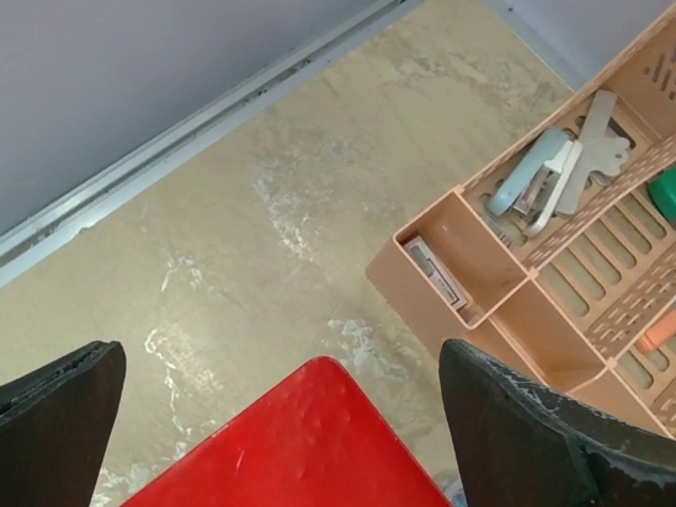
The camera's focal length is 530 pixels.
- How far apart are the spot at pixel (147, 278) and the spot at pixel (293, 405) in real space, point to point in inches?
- Roughly 7.9 inches.
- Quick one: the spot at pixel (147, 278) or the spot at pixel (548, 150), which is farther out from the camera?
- It's the spot at pixel (548, 150).
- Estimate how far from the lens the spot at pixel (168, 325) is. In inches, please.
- It's about 16.1 inches away.
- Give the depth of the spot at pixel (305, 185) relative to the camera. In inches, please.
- Roughly 18.4 inches from the viewpoint.
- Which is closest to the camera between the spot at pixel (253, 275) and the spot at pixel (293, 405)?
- Looks like the spot at pixel (293, 405).
